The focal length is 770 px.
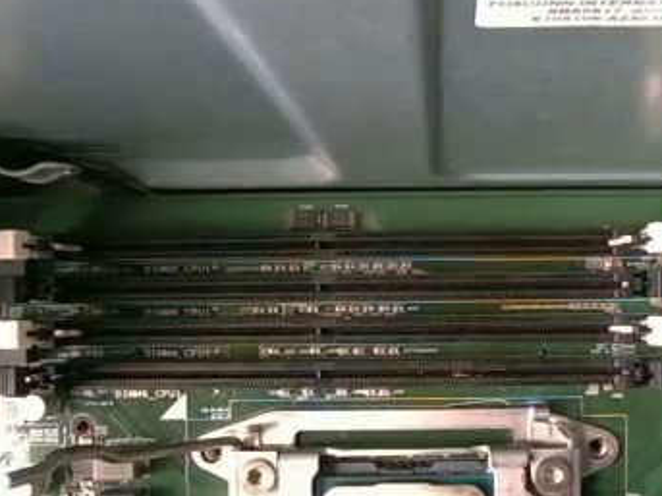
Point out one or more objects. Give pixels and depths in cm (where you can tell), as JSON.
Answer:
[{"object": "thin wire locking lever", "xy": [118, 456]}, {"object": "grey case wall", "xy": [408, 49], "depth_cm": 9.3}]

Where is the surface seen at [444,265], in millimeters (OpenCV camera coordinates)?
(27, 4, 182)

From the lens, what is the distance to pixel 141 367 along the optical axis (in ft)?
0.63

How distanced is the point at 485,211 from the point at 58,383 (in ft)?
0.36

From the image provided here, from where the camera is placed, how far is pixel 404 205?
18.6 cm

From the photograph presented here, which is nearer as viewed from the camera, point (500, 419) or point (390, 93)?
point (390, 93)

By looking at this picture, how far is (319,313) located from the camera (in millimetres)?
186

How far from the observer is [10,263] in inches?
7.23

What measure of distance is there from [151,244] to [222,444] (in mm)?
52

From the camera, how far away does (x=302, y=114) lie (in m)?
0.13

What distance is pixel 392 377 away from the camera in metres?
0.18

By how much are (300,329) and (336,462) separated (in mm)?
33

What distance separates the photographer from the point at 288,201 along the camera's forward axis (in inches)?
7.50

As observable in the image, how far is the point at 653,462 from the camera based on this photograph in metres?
0.17

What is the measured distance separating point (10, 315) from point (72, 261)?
0.061 ft

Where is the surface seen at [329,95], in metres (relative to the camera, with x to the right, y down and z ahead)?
(0.000, -0.022, 0.115)

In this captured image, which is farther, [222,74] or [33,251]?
[33,251]
